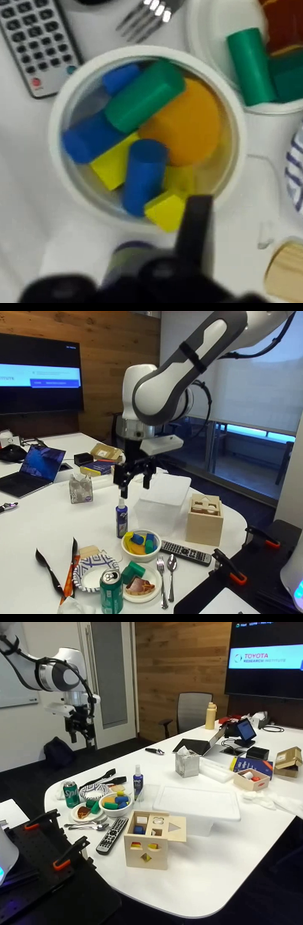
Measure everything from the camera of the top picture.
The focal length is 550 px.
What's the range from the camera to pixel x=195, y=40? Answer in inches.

17.8in

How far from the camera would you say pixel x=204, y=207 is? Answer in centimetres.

14.8cm

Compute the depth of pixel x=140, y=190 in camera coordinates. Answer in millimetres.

447mm

